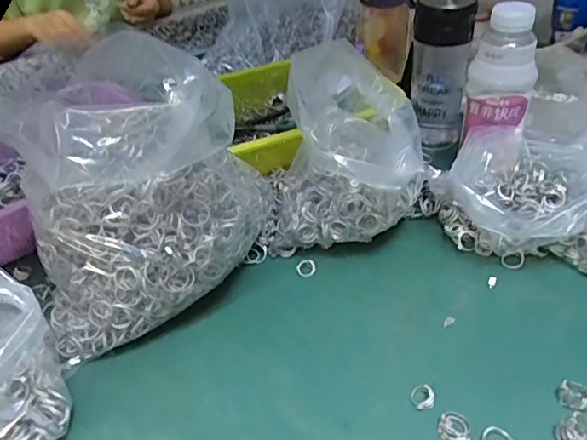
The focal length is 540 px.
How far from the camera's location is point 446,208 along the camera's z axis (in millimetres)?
575

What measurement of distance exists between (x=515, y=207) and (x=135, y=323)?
0.374 metres

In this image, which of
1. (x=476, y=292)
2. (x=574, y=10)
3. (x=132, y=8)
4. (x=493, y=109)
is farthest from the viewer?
(x=574, y=10)

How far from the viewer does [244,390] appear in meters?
0.440

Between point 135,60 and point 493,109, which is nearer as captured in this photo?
point 135,60

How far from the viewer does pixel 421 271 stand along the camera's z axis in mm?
533

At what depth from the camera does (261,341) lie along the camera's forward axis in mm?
477

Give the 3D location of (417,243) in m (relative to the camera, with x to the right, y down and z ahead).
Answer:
(0.129, 0.025, 0.566)

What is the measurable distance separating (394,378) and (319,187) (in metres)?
0.188

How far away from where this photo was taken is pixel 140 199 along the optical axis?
411 mm

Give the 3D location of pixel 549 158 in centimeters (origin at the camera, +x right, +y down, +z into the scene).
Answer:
(25.9, -6.2, 54.8)

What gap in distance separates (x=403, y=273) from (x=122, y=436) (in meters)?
0.288

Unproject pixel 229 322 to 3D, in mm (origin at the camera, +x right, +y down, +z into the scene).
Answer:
(-59, 95, 496)

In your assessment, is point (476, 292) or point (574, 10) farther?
point (574, 10)

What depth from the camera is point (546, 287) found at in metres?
0.507

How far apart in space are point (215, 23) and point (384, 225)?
2.220ft

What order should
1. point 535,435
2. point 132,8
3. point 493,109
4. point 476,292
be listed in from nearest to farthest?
point 535,435 < point 476,292 < point 493,109 < point 132,8

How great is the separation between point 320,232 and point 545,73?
0.467m

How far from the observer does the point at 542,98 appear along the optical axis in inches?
29.57

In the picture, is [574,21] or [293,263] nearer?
[293,263]

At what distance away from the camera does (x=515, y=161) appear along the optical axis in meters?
0.562

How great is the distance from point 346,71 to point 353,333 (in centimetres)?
25.9

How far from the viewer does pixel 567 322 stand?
476mm
